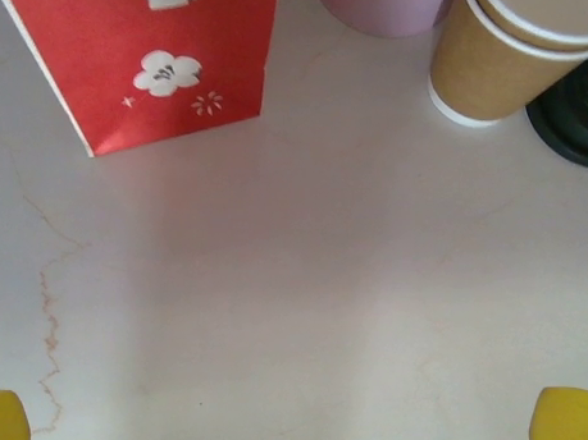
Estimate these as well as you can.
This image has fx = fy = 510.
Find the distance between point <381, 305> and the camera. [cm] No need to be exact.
29

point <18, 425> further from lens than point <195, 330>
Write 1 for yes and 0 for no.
0

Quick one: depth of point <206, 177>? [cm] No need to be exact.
31

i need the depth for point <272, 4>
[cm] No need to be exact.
23

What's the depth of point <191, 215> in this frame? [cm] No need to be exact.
30

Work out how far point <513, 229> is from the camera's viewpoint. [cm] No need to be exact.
32

